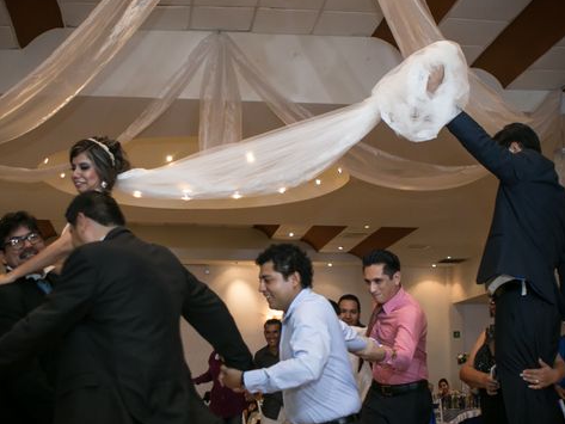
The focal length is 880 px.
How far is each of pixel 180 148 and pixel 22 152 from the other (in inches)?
78.8

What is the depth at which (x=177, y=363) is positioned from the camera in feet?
8.95

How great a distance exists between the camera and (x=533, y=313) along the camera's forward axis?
311 cm

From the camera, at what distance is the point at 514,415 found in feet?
10.0

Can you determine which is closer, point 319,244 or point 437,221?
point 437,221

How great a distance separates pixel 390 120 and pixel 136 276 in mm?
1224

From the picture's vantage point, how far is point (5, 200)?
11.1 meters

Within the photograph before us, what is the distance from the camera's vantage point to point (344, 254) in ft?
58.2

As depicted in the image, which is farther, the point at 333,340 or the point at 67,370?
the point at 333,340

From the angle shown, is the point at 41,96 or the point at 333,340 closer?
the point at 333,340

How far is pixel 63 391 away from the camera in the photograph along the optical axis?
257 centimetres

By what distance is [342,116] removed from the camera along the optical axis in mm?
3629

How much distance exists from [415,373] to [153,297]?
2279 millimetres

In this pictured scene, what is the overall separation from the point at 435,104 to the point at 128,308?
136cm

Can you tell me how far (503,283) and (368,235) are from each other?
41.1 feet

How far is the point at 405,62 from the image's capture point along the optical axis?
11.1 ft

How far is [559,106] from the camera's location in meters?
6.83

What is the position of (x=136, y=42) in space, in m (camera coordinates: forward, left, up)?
(6.31, 1.04, 1.21)

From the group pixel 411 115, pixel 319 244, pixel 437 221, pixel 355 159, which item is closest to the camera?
pixel 411 115

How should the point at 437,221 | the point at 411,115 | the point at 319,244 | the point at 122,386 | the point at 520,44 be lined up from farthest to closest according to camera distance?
the point at 319,244 > the point at 437,221 > the point at 520,44 > the point at 411,115 > the point at 122,386

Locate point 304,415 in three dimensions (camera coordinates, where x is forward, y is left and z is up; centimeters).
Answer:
(344, -9, -80)

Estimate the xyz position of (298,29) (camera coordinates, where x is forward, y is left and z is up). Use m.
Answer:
(6.81, -0.12, 1.41)

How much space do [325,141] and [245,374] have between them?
1037 mm
